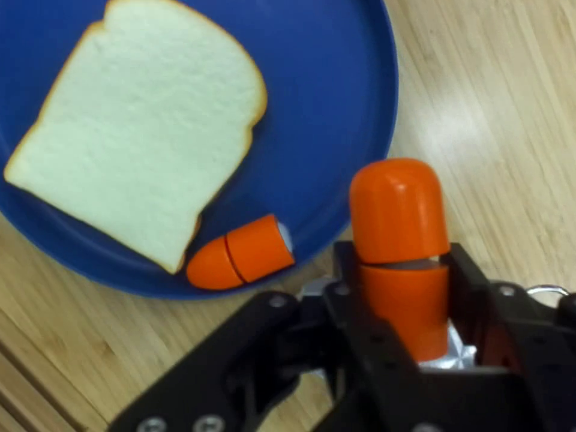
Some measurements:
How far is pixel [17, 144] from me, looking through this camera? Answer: About 10.6 inches.
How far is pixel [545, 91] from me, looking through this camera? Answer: About 10.3 inches.
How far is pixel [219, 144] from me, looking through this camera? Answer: About 9.9 inches.
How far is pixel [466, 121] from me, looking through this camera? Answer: About 10.5 inches.
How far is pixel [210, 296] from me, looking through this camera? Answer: About 10.7 inches.
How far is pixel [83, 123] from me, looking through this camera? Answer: About 9.9 inches.
